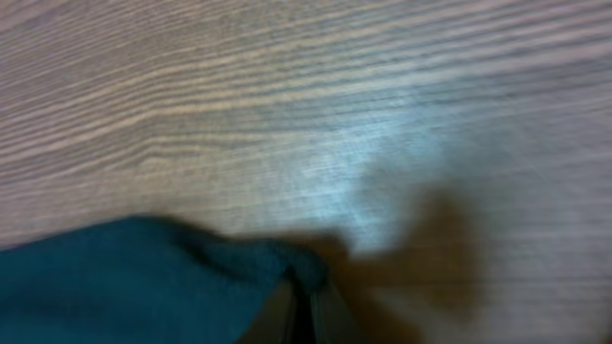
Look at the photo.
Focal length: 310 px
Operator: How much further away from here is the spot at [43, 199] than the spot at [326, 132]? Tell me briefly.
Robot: 1.7in behind.
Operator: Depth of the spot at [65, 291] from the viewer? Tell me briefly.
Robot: The depth is 6.1in.
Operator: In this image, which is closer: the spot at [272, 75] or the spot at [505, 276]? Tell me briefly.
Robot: That would be the spot at [505, 276].
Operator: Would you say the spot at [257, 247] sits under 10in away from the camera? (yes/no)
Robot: Yes
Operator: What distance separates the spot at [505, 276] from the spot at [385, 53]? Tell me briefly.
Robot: Roughly 3.5in in a straight line.
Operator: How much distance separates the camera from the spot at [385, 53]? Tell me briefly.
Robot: About 4.7in.
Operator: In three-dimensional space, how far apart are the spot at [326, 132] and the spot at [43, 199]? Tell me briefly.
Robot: Somewhere around 6.2in.
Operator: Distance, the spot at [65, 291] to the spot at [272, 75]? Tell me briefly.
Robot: I get 5.8in.
